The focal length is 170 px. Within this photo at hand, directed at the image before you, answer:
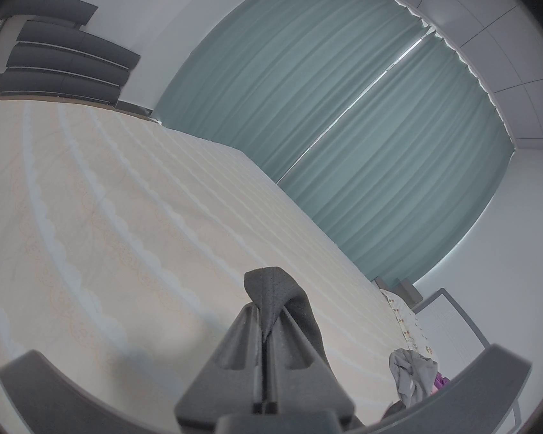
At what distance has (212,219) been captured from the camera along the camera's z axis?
28.8cm

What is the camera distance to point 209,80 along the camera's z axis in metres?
1.264

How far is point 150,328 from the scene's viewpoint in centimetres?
10.2

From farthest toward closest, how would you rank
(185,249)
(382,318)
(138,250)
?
1. (382,318)
2. (185,249)
3. (138,250)

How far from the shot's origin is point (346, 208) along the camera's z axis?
1.320 m

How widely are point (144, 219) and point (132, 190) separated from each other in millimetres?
57

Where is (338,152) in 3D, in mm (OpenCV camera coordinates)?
(538, -513, 1232)

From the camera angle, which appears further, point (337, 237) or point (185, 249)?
point (337, 237)

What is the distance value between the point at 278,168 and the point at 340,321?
1.217 metres

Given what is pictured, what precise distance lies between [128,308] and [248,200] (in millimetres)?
417

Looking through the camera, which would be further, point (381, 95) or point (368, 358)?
point (381, 95)

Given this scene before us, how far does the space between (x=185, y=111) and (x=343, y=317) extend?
1.993 m

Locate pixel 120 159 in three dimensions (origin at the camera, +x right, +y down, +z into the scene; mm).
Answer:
(-249, -96, 203)

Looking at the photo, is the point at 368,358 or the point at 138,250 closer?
the point at 138,250

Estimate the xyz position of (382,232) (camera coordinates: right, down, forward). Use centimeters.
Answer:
(97.4, 13.3, 129.5)

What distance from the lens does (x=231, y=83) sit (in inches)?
48.87

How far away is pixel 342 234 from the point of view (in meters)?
1.377

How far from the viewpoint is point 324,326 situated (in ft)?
0.928

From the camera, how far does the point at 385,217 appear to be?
126.2 cm

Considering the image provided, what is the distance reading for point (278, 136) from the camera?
4.254ft

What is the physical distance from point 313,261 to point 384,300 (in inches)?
36.79

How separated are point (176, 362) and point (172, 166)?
34.8cm

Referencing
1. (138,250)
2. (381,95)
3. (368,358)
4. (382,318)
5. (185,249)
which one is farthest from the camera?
(381,95)
